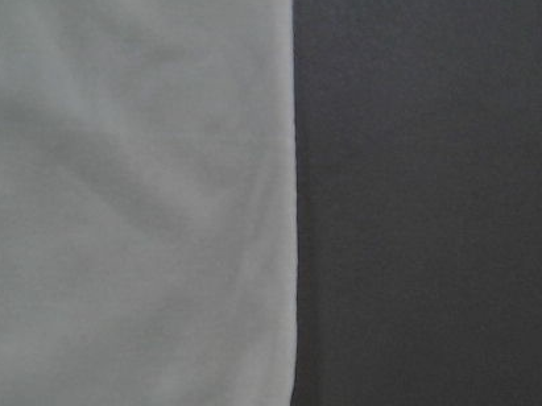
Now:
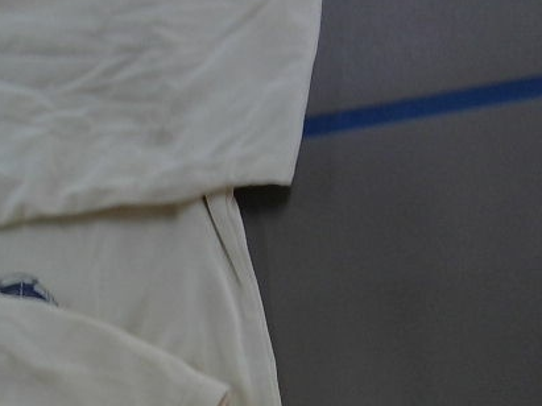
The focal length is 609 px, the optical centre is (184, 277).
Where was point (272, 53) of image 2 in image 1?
out of view
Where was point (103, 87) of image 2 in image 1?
out of view
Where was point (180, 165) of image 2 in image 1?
out of view
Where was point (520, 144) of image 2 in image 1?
out of view
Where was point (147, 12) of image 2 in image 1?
out of view
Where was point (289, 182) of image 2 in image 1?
out of view
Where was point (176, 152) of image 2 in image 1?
out of view
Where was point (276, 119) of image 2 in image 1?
out of view
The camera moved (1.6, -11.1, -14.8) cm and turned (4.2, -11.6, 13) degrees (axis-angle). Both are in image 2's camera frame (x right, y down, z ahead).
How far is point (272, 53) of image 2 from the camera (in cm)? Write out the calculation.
Match in image 1: out of view, so can't triangulate
Depth ≈ 29.7 cm
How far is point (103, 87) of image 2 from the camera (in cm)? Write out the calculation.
Match in image 1: out of view, so can't triangulate
Depth ≈ 30.7 cm
